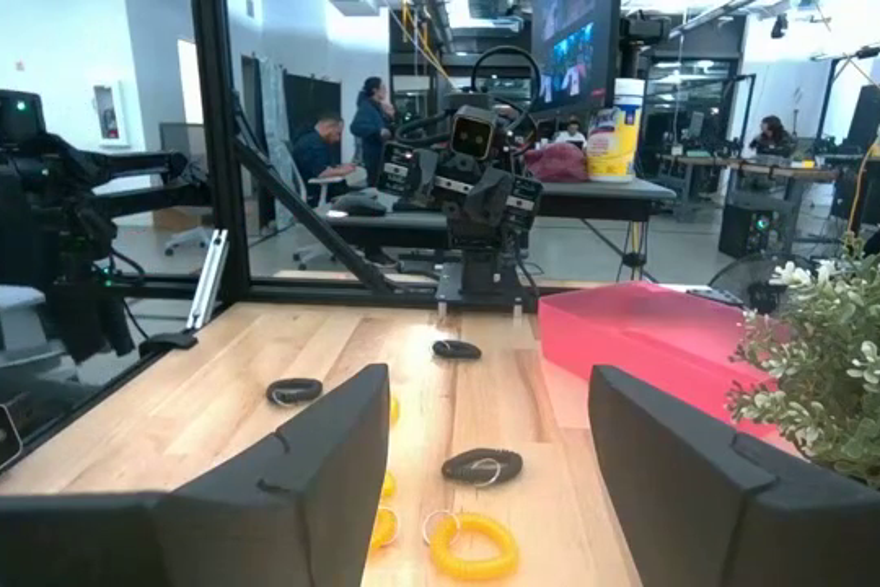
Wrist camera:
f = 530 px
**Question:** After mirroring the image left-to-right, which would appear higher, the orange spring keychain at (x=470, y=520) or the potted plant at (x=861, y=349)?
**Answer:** the potted plant

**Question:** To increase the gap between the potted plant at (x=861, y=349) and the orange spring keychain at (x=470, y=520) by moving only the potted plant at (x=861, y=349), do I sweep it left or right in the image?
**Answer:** right

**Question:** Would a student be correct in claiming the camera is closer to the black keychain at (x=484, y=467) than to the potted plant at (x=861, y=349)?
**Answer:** no

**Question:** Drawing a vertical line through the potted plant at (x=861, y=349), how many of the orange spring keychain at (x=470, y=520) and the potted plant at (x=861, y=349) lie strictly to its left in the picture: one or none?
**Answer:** one

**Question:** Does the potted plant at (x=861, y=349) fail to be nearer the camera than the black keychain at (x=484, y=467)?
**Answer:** no

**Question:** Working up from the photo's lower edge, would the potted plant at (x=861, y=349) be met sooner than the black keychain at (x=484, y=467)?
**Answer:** no

